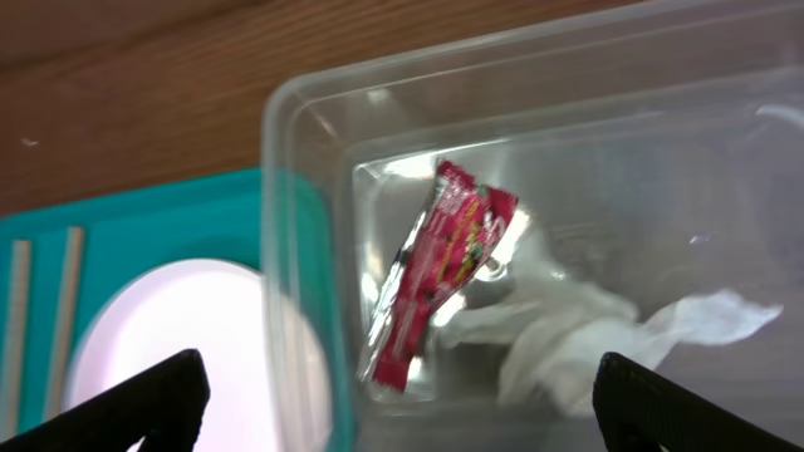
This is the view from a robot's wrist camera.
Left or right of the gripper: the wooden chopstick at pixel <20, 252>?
left
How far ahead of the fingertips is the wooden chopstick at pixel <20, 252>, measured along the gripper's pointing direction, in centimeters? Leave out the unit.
21.3
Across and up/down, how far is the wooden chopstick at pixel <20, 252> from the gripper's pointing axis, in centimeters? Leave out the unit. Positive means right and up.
(-30.7, -8.5)
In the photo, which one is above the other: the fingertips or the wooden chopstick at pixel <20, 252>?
the wooden chopstick at pixel <20, 252>
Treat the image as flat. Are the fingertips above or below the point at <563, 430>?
above
